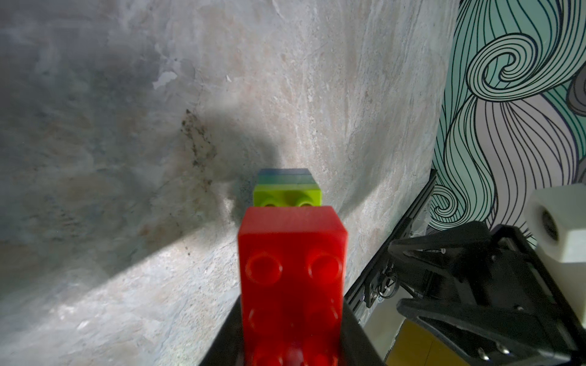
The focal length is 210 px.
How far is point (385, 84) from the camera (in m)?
0.235
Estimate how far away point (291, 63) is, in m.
0.135
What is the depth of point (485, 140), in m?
0.477
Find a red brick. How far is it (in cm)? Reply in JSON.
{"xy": [291, 269], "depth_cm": 6.4}
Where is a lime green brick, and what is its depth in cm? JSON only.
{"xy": [287, 196], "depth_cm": 11.3}
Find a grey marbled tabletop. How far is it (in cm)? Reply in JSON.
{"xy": [127, 127], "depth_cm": 8.6}
